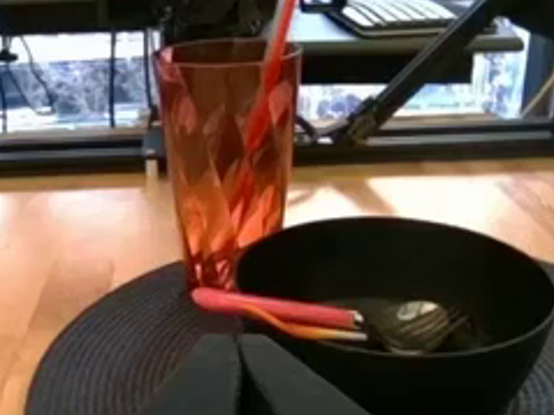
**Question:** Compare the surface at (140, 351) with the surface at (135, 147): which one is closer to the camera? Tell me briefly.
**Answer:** The closer one is the surface at (140, 351).

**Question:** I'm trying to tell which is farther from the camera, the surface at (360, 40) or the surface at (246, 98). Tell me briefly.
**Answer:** The surface at (360, 40), by depth.

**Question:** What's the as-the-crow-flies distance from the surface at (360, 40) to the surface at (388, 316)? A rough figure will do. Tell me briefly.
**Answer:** 70 cm

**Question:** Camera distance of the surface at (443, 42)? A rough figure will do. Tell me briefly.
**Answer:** Close to 80 cm.

